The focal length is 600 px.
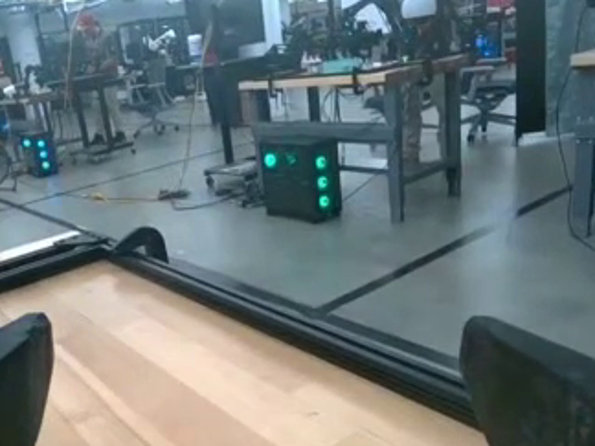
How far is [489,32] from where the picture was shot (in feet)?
15.068

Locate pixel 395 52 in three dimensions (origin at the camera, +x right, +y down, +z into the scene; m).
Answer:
(0.469, -0.844, 3.141)

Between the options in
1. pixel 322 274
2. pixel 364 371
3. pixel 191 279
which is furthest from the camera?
pixel 322 274

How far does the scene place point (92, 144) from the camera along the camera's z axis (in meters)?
4.878

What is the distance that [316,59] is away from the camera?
357.4 cm

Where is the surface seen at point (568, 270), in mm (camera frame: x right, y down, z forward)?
(1049, 195, 2546)

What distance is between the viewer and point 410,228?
3.216m

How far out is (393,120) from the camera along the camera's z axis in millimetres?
3244

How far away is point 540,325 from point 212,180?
2.538 metres

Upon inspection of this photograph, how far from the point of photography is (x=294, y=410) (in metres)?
0.415

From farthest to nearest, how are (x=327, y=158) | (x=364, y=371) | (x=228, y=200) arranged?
(x=228, y=200) → (x=327, y=158) → (x=364, y=371)

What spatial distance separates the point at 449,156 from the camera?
381.7 cm

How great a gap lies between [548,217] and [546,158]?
123.8 cm

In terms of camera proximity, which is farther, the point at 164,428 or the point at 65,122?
the point at 65,122

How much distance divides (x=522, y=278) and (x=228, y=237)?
1.530 metres

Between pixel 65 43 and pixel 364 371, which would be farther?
pixel 65 43

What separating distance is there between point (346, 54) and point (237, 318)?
298.6 centimetres

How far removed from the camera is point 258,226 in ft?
11.496

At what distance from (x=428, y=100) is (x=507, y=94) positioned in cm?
110.1

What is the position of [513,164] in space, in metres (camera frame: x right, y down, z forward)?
(1.387, -0.376, 4.232)

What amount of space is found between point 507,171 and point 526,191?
0.408 m

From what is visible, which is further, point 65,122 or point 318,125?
point 65,122

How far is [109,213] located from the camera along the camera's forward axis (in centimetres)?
391.2
